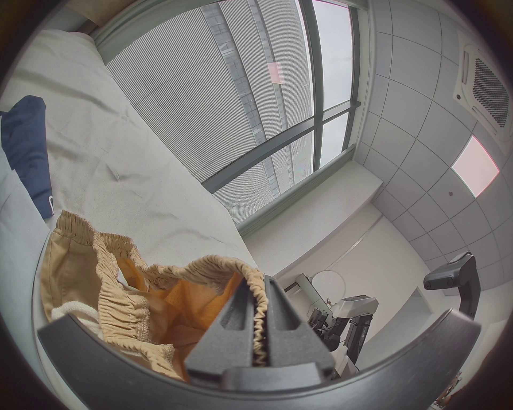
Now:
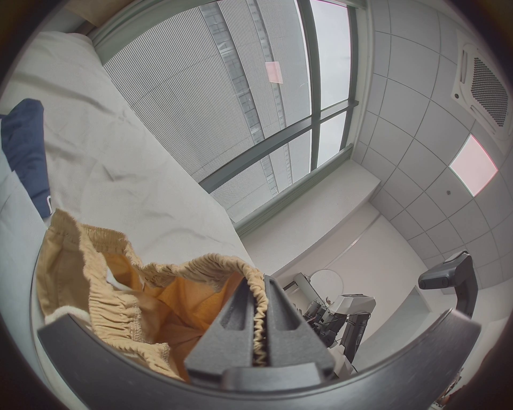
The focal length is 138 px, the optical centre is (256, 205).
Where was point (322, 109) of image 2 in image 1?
[324, 110]
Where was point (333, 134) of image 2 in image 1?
[335, 135]
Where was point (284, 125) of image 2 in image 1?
[286, 126]
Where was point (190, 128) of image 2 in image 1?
[193, 129]
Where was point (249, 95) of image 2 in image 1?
[251, 96]
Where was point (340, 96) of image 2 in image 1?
[342, 97]
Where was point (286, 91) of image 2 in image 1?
[288, 92]
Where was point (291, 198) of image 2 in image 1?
[293, 199]
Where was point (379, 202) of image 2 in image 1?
[381, 203]
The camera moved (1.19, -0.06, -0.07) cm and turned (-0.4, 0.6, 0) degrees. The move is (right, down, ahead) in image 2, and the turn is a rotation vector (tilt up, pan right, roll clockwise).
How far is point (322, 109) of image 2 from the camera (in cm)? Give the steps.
Same point in image 1: (324, 110)
Lens distortion: too large to triangulate
Depth ≈ 155.4 cm
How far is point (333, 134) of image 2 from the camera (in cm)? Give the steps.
Same point in image 1: (335, 135)
Lens distortion: too large to triangulate
Depth ≈ 194.7 cm
